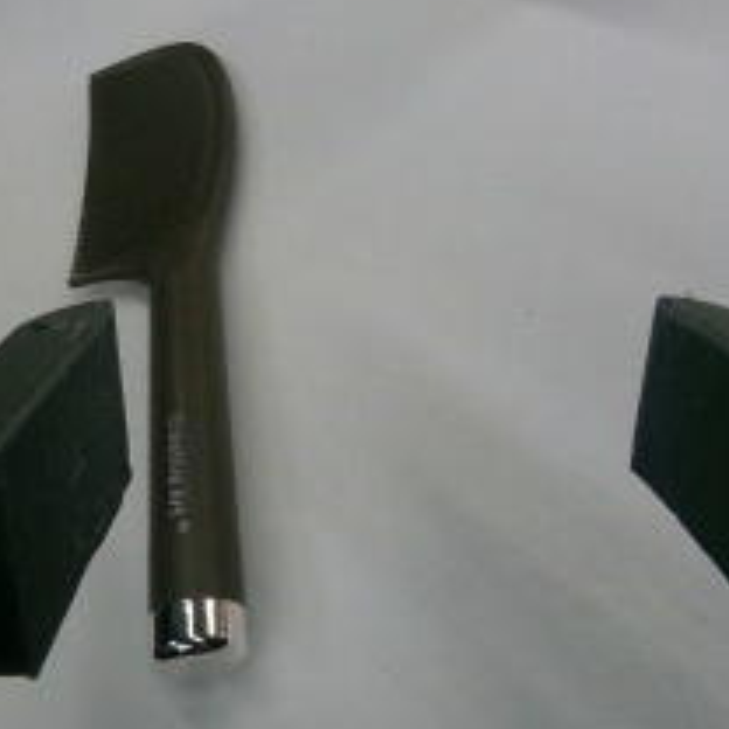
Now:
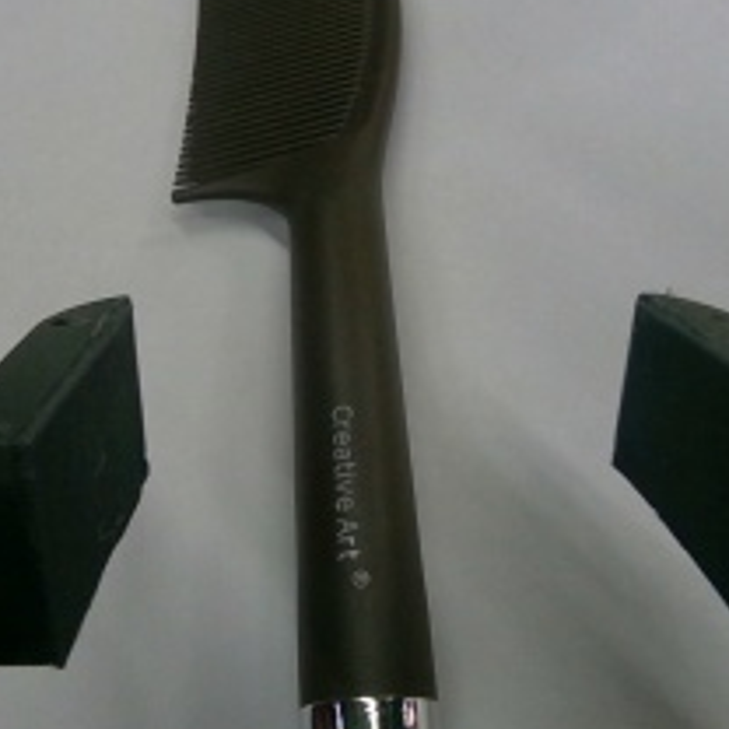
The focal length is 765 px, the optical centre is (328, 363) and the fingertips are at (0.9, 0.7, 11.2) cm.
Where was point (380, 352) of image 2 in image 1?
[207, 376]
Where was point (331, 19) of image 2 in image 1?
[182, 137]
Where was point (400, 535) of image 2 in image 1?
[221, 499]
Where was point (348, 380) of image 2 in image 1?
[183, 397]
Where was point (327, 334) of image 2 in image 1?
[168, 368]
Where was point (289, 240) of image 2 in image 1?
[149, 305]
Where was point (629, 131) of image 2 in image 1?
[403, 195]
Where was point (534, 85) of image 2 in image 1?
[336, 169]
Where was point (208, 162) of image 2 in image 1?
[94, 254]
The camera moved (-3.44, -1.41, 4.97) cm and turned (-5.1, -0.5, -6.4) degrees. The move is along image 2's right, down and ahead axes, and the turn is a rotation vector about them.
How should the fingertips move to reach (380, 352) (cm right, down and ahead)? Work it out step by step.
Match in image 1: (207, 376)
Lens distortion: small
Without the rotation = (207, 376) rotated by (5.1, 0.5, 6.4) degrees = (217, 295)
Disparity in x = 217 - 380 = -163 px
Pixels from centre = 217 - 328 = -111 px
Depth = (focal length · move right - pixels from centre · move ahead) / disparity = (765 · (-3.44) - (-111) · 4.97) / (-163) = (-2631.6 - (-551.67)) / (-163) = -2079.93 / (-163) = 12.8 cm
Right of the camera = (x - centre x) · depth / focal length = (380 - 328) · 12.8 / 765 = 0.9 cm
Down from the camera = (y - centre y) · depth / focal length = (352 - 363) · 12.8 / 765 = -0.2 cm
Offset = (right, down, depth) - fingertips = (0.9, -0.2, 12.8) - (0.9, 0.7, 11.2) = (0.0, -0.9, 1.6) cm
Between the fingers? no
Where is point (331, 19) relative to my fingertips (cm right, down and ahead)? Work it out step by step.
Match in image 1: (182, 137)
Lens distortion: small
Without the rotation = (182, 137) rotated by (5.1, 0.5, 6.4) degrees = (215, 46)
Disparity in x = 215 - 331 = -116 px
Pixels from centre = 215 - 328 = -113 px
Depth = (focal length · move right - pixels from centre · move ahead) / disparity = (765 · (-3.44) - (-113) · 4.97) / (-116) = (-2631.6 - (-561.61)) / (-116) = -2069.99 / (-116) = 17.8 cm
Right of the camera = (x - centre x) · depth / focal length = (331 - 328) · 17.8 / 765 = 0.1 cm
Down from the camera = (y - centre y) · depth / focal length = (19 - 363) · 17.8 / 765 = -8.0 cm
Offset = (right, down, depth) - fingertips = (0.1, -8.0, 17.8) - (0.9, 0.7, 11.2) = (-0.8, -8.7, 6.6) cm
Between the fingers? no
